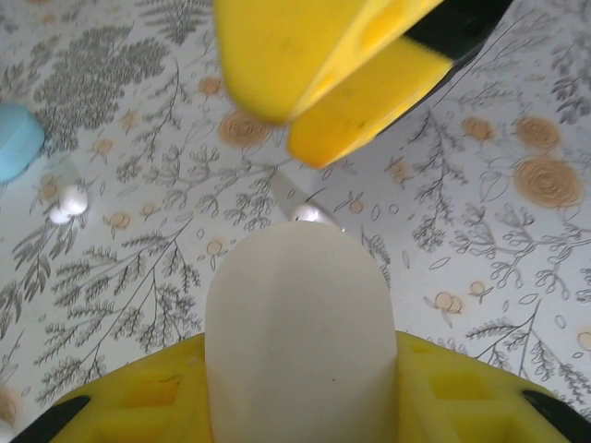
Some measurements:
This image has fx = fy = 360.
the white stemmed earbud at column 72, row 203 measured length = 2.6 centimetres.
